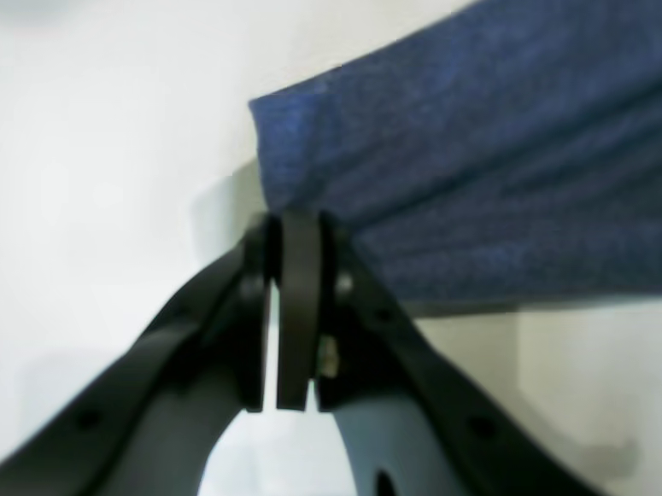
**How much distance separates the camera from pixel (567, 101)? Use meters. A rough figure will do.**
0.19 m

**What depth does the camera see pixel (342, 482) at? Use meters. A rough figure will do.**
0.18 m

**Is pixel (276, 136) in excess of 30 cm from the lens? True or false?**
false

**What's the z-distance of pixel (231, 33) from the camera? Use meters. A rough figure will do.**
0.19 m

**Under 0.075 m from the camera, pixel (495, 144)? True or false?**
false

